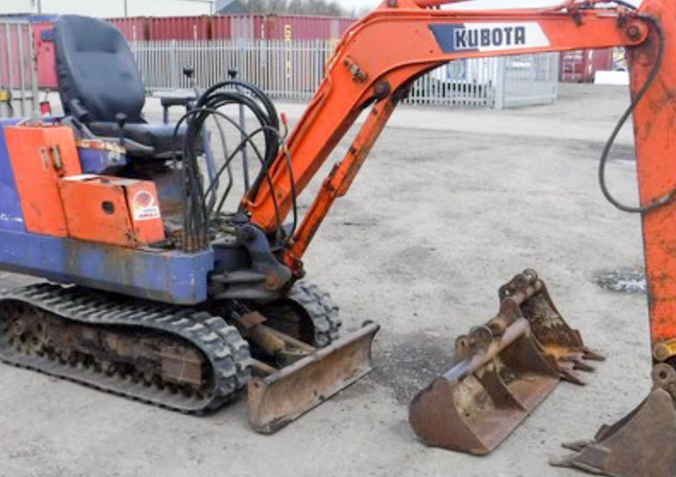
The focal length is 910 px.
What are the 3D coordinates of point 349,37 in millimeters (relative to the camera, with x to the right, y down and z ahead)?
(62, -1120, 5012)

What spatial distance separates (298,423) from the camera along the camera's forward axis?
16.1ft

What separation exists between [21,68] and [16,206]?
10383 millimetres

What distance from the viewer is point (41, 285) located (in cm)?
602

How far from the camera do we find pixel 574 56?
3966 cm

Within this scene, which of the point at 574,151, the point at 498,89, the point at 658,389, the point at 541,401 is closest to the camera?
the point at 658,389

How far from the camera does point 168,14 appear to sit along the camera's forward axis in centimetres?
5649

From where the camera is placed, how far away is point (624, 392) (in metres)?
5.34

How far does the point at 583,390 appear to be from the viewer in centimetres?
538

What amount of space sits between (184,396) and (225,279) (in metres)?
0.70

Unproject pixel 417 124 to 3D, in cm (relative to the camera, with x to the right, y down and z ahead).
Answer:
(179, -258, 2031)

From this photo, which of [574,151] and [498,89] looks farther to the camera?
[498,89]

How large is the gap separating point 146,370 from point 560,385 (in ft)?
8.05

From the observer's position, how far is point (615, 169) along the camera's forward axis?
13.7m

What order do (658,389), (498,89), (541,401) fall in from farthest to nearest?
(498,89) > (541,401) > (658,389)

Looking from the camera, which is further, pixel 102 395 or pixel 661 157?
pixel 102 395

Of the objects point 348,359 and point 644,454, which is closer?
point 644,454

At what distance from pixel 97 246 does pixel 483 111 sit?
19.1m

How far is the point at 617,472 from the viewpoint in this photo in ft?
14.0

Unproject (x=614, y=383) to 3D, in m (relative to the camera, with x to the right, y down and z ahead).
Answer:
(1.66, 0.88, 5.48)

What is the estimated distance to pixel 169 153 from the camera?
576cm

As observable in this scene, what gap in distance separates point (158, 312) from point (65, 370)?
2.47 ft

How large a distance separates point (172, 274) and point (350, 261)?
136 inches
